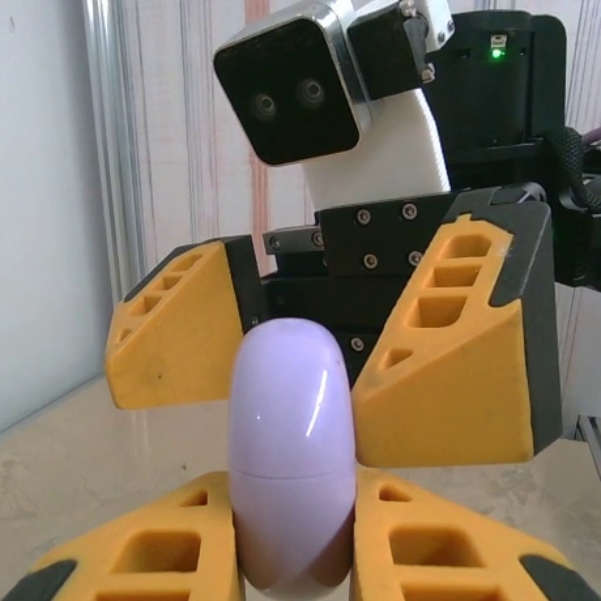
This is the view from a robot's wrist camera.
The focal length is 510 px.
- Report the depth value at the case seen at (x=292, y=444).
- 7.1 cm
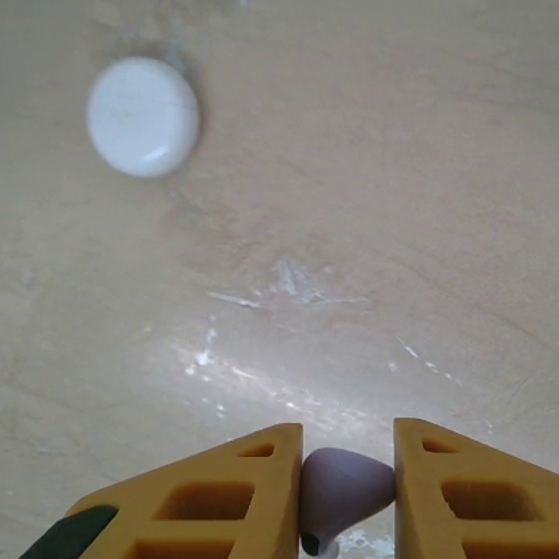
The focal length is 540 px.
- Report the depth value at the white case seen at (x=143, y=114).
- 22.1 cm
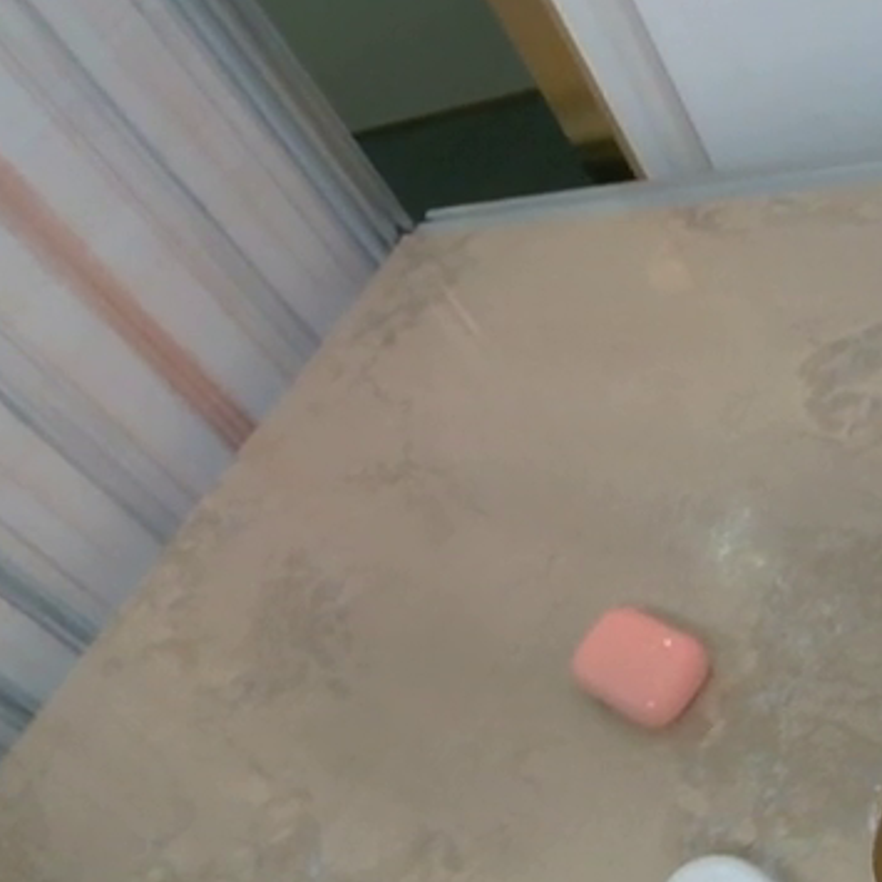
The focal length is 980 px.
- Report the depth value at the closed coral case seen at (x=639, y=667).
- 42.8 cm
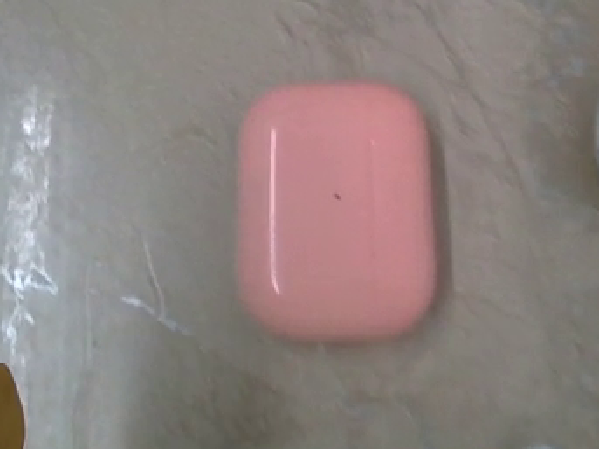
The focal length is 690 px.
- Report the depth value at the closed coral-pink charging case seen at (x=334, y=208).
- 15.5 cm
